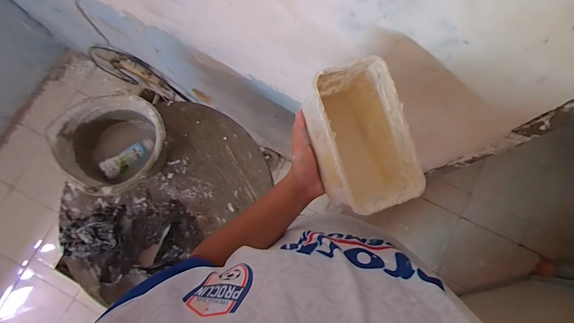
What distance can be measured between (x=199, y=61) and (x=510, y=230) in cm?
163.6

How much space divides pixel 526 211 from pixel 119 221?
1.750 m

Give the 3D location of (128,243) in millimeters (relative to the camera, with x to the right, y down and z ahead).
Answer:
(-389, 202, 778)

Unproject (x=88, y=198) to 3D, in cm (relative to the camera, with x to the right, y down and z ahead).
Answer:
(-57.5, 10.6, 91.7)

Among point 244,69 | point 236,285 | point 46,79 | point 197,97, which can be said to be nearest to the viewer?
point 236,285

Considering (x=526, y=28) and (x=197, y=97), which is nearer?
(x=526, y=28)

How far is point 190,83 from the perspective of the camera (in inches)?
50.34

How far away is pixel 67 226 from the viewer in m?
0.892

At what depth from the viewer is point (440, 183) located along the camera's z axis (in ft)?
5.218

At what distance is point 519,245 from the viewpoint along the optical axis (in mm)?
1572

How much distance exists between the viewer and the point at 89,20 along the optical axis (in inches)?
43.55

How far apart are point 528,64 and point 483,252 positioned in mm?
1530

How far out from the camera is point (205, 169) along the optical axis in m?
0.907

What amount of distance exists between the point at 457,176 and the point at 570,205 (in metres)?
0.485

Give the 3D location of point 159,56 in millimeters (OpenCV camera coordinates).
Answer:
(-452, -375, 1125)

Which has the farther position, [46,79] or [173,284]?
[46,79]

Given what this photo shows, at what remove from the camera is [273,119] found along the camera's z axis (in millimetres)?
1224

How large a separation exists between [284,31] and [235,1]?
0.109m

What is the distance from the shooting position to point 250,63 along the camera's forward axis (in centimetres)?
84.7

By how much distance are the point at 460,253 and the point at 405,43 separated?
151.4 centimetres

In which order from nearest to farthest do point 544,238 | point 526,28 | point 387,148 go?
point 526,28
point 387,148
point 544,238

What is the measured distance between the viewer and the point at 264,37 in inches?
27.10

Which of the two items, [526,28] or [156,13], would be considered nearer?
[526,28]
